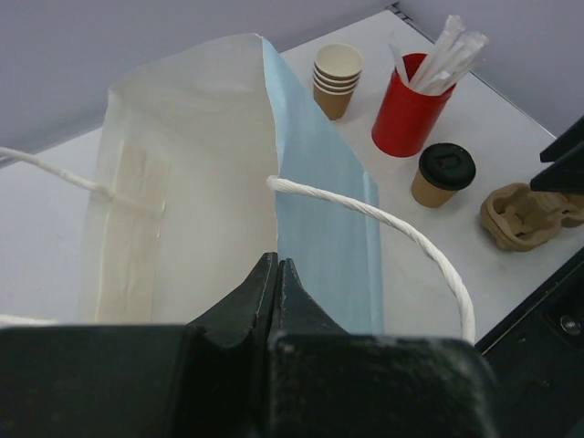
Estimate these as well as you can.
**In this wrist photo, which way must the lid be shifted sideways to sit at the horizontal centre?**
Left

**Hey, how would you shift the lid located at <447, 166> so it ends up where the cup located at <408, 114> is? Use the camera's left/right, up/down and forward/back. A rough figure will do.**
0.05m to the left, 0.09m up and 0.04m forward

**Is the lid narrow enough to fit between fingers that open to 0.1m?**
Yes

